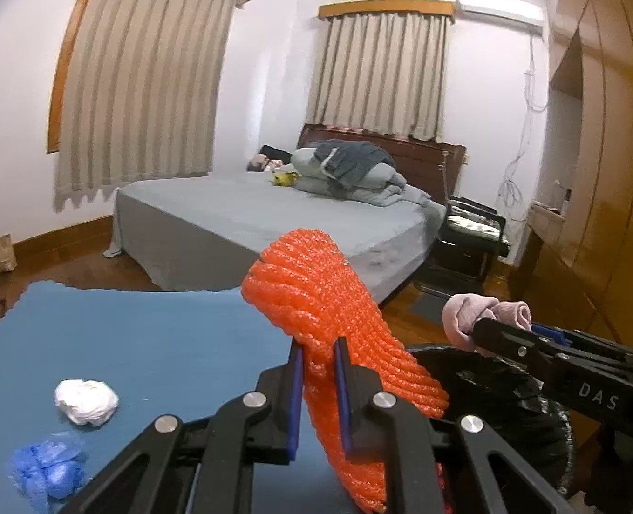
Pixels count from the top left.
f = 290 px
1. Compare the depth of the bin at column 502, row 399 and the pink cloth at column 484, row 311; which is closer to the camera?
The pink cloth.
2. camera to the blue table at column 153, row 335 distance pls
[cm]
35.9 centimetres.
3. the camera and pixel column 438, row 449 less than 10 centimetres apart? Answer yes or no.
Yes.
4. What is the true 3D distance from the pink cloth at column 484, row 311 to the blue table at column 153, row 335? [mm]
409 millimetres.
